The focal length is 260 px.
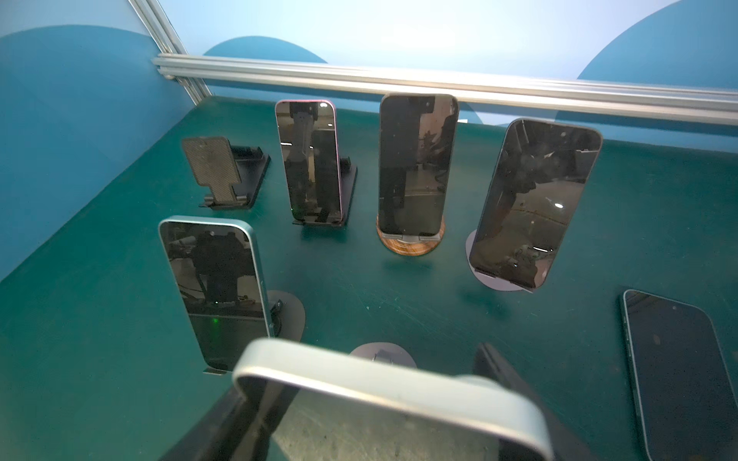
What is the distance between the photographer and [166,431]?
24.9 centimetres

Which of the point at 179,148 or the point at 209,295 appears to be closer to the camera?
the point at 209,295

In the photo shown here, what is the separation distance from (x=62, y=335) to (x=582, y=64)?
0.768m

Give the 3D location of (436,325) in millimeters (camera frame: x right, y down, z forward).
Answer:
(71, 117, 282)

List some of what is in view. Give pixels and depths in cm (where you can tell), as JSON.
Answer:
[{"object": "phone", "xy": [399, 383], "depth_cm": 5.3}, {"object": "grey round stand", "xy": [383, 354]}]

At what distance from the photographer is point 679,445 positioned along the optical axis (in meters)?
0.213

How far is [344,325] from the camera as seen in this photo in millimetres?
291

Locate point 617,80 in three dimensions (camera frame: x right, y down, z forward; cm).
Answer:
(36.6, -18.2, 38.4)

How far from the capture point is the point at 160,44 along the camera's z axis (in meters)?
0.545

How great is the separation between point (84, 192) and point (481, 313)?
2.140 feet

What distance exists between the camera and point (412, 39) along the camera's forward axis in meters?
0.427

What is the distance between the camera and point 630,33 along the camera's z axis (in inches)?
13.53

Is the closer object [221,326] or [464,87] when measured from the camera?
[221,326]

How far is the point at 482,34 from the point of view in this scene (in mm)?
393

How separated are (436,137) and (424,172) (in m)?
0.035

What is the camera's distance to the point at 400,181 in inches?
10.88

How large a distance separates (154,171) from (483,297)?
0.576 m

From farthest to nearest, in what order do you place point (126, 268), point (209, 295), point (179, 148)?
point (179, 148) → point (126, 268) → point (209, 295)
